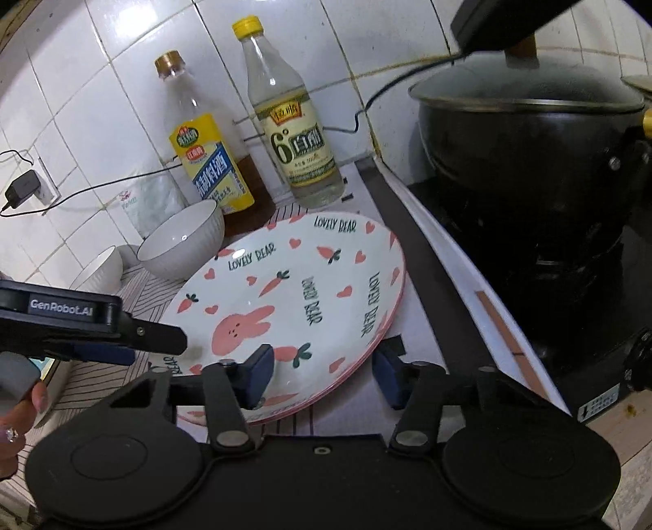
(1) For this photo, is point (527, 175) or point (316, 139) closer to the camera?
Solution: Point (527, 175).
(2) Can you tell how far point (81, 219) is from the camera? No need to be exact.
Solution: Close to 418 millimetres.
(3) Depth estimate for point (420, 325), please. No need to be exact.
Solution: 171 millimetres or so.
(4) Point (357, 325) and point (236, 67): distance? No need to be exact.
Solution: Estimated: 368 millimetres.
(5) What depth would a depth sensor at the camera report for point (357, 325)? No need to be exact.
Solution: Approximately 170 millimetres.
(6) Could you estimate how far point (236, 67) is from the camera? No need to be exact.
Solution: Depth: 313 millimetres.
